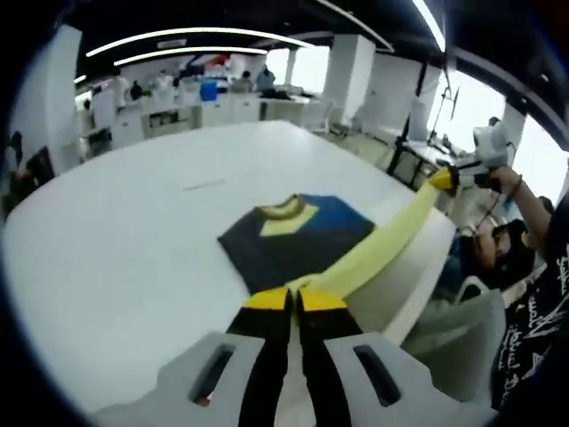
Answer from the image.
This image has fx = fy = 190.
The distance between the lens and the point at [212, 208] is 42 cm.
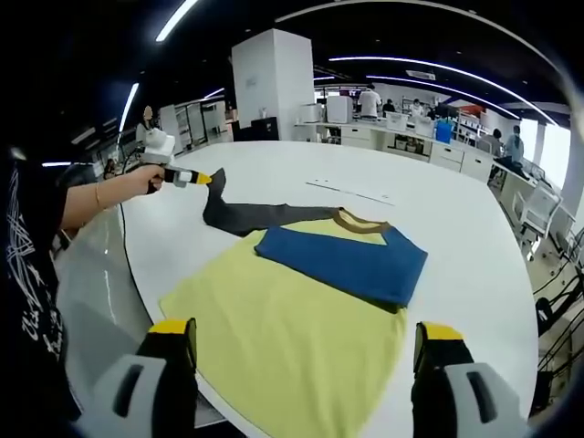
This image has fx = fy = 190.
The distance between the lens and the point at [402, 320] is 22 cm.
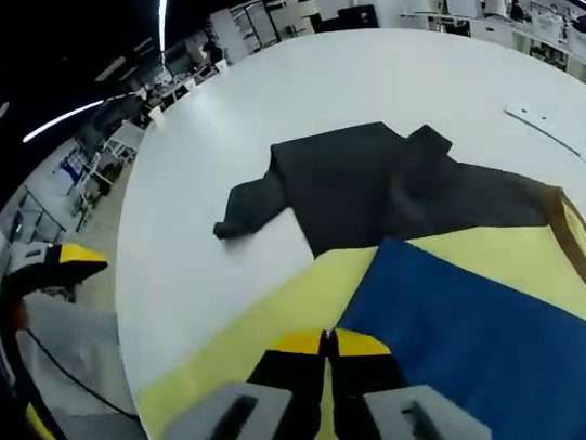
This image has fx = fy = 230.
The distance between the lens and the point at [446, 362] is 8 cm.
